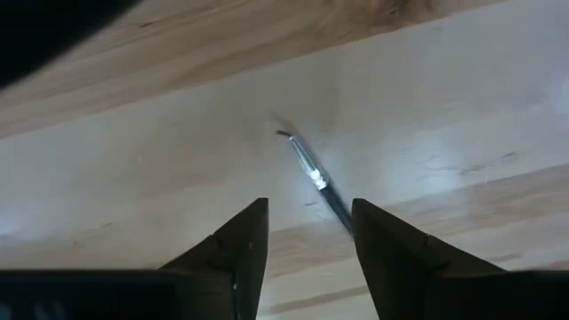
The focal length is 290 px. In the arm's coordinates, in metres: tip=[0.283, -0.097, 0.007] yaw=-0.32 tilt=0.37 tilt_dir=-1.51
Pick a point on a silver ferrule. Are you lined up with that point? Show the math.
Silver ferrule: at (306, 165)
Going straight down, the gripper lands at: (302, 174)
Gap right in the picture ≈ 0.001 m
Gap up in the picture ≈ 0.006 m
Picture right, in the arm's axes = (cos(yaw), sin(yaw)) = (cos(-0.32), sin(-0.32)) = (0.949, -0.315)
Picture up, in the arm's axes = (-sin(yaw), cos(yaw)) = (0.315, 0.949)
Move = gap right × picture right + gap up × picture up = 0.001 × (0.949, -0.315) + 0.006 × (0.315, 0.949) = (0.003, 0.005) m
Target = tip + move = (0.283, -0.097) + (0.003, 0.005) = (0.286, -0.092) m
Distance to move = √(0.003² + 0.005²) = 0.006 m
Lined up (within 0.02 m)? 0.006 < 0.02, so yes
